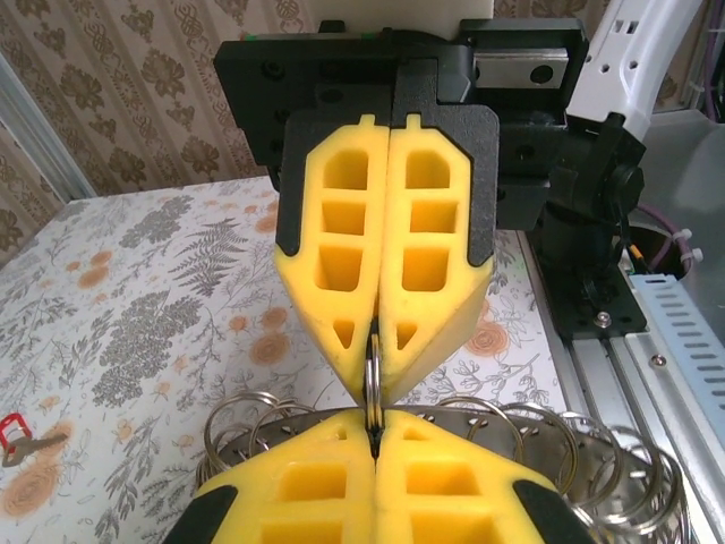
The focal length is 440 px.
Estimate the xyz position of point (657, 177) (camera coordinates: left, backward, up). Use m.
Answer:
(-0.347, -0.520, 0.114)

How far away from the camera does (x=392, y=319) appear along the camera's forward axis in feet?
0.316

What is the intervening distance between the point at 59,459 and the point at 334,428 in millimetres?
412

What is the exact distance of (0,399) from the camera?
0.438 meters

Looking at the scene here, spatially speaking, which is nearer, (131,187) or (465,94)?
(465,94)

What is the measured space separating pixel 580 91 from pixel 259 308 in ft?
1.171

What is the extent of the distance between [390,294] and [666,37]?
34.9cm

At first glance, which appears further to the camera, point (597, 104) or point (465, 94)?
point (597, 104)

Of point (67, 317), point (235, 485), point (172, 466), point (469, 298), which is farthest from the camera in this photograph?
point (67, 317)

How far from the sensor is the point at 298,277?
0.101m

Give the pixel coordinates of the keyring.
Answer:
[373,365]

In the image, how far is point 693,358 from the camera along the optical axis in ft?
1.128

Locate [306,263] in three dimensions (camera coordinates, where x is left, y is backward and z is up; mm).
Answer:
(14, -102, 2)

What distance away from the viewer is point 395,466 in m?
0.068

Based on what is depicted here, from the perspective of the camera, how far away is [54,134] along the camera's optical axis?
734 millimetres

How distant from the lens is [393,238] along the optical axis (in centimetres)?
10.0

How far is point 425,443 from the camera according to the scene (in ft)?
0.246

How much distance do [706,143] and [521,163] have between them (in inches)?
22.64

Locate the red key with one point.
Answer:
[11,432]
